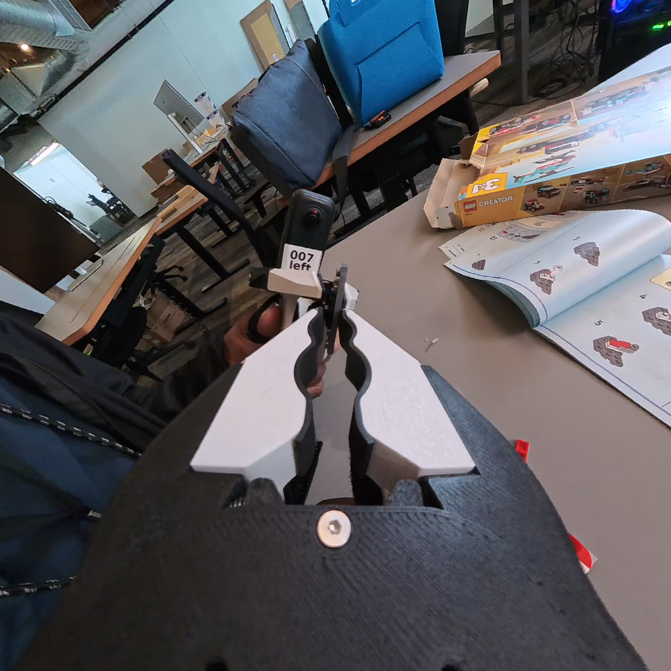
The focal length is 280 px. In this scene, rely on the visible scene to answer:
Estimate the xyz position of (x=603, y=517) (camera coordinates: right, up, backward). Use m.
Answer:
(0.171, -0.116, -0.180)

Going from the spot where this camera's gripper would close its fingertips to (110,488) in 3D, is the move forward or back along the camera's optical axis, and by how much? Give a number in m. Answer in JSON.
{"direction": "forward", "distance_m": 0.093}

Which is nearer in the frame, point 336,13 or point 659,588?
point 659,588

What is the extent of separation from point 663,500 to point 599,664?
8.64 inches

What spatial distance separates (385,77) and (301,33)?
20.236 feet

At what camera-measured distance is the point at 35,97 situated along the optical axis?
438.7 centimetres

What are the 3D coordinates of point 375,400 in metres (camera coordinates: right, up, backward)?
(0.012, -0.019, -0.082)

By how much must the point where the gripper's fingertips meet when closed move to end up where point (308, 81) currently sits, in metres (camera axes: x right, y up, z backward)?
(-0.082, 0.756, -0.702)

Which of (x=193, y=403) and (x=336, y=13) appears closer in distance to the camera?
(x=193, y=403)

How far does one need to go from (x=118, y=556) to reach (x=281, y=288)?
0.15m

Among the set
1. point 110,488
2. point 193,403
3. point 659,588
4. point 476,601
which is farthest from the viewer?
point 110,488

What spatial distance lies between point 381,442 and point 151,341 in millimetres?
2865

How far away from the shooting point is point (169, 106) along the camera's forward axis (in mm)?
3055

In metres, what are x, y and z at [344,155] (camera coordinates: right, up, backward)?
(0.028, 0.534, -0.836)

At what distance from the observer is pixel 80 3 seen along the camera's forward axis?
161.89 inches

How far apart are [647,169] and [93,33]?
673.6cm

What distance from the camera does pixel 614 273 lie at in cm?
24.7

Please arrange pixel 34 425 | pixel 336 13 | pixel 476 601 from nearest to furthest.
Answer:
1. pixel 476 601
2. pixel 34 425
3. pixel 336 13

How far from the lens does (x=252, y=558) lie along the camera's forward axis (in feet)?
0.15

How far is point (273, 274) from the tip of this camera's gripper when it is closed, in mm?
62

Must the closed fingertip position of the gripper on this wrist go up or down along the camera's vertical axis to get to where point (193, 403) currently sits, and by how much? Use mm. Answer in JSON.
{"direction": "down", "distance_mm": 34}

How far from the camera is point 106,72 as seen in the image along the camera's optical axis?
4.33 m

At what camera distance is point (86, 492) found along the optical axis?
0.23 metres

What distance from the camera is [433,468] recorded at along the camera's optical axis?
2.56 inches

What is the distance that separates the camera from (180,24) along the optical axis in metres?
4.22

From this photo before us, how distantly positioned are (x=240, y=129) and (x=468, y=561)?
0.96 m

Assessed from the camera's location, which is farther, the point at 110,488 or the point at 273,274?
the point at 110,488
